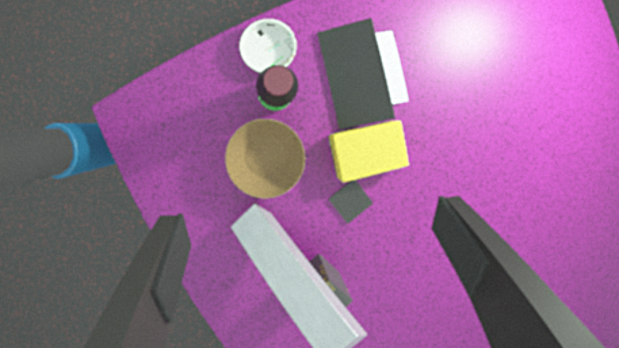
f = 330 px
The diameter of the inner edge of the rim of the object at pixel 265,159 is 10.5 centimetres.
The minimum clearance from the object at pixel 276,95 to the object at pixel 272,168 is 1.4 centimetres.
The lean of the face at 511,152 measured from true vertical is 90 deg.
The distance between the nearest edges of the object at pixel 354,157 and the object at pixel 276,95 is 7.5 centimetres.
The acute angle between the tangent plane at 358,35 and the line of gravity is 63 deg.
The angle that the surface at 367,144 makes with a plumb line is 90 deg.
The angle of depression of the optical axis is 79 deg.
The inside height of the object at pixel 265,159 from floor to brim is 3.6 centimetres.
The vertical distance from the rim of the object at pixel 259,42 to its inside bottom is 1.8 centimetres.
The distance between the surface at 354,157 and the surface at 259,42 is 21.5 centimetres.
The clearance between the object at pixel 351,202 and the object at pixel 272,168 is 6.7 centimetres.
